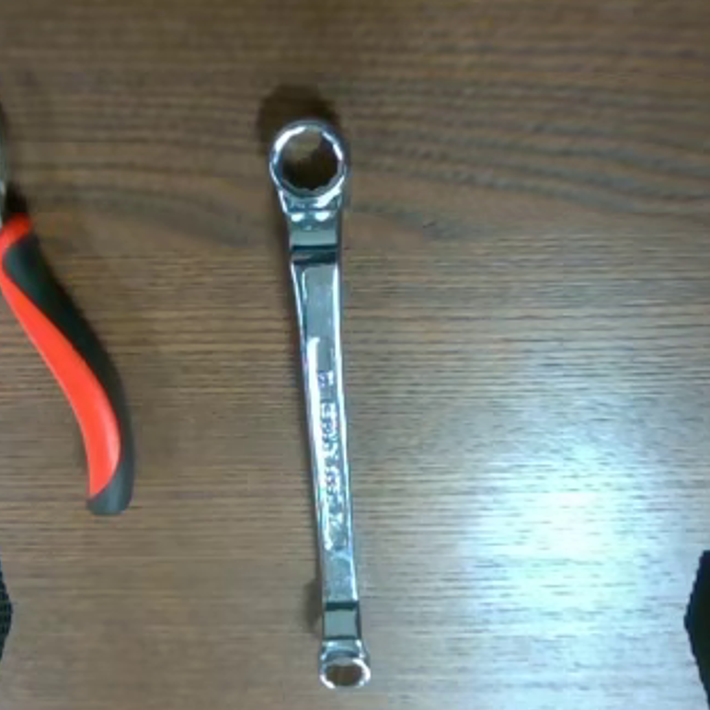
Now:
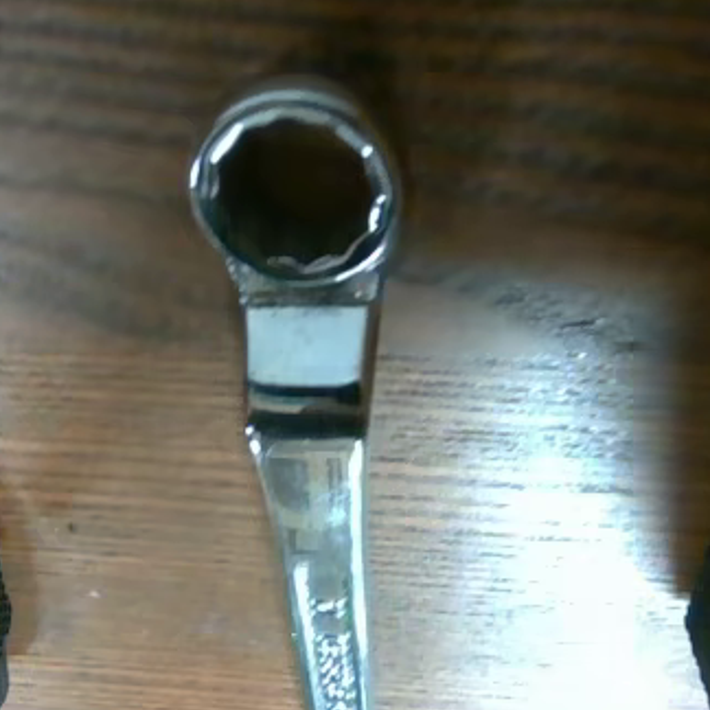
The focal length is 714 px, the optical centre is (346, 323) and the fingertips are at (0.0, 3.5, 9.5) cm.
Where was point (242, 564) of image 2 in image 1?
[274, 386]
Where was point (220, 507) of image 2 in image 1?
[265, 346]
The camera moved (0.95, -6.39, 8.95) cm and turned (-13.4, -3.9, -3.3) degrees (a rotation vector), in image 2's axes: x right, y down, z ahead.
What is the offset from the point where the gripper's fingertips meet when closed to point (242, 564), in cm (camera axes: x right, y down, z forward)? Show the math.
In image 1: (274, 386)
Lens distortion: small
With the camera's turn undone = (274, 386) rotated by (13.4, 3.9, 3.3) degrees = (324, 215)
Shift in y = 215 − 564 = -349 px
Pixels from centre = 215 − 323 = -108 px
Depth = (focal length × move down − pixels from centre × move ahead) ÷ shift = (714 × (-6.39) − (-108) × 8.95) ÷ (-349) = (-4562.46 − (-966.6)) ÷ (-349) = -3595.86 ÷ (-349) = 10.3 cm
Right of the camera = (x − centre x) × depth ÷ focal length = (242 − 346) × 10.3 ÷ 714 = -1.5 cm
Down from the camera = (y − centre y) × depth ÷ focal length = (564 − 323) × 10.3 ÷ 714 = 3.5 cm
Offset = (right, down, depth) − fingertips = (-1.5, 3.5, 10.3) − (0.0, 3.5, 9.5) = (-1.5, 0.0, 0.8) cm
Between the fingers? maybe
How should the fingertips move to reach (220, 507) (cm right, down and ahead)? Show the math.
In image 1: (265, 346)
Lens distortion: small
With the camera's turn undone = (265, 346) rotated by (13.4, 3.9, 3.3) degrees = (317, 174)
Shift in y = 174 − 507 = -333 px
Pixels from centre = 174 − 323 = -149 px
Depth = (focal length × move down − pixels from centre × move ahead) ÷ shift = (714 × (-6.39) − (-149) × 8.95) ÷ (-333) = (-4562.46 − (-1333.55)) ÷ (-333) = -3228.91 ÷ (-333) = 9.7 cm
Right of the camera = (x − centre x) × depth ÷ focal length = (220 − 346) × 9.7 ÷ 714 = -1.7 cm
Down from the camera = (y − centre y) × depth ÷ focal length = (507 − 323) × 9.7 ÷ 714 = 2.5 cm
Offset = (right, down, depth) − fingertips = (-1.7, 2.5, 9.7) − (0.0, 3.5, 9.5) = (-1.7, -1.0, 0.2) cm
Between the fingers? maybe
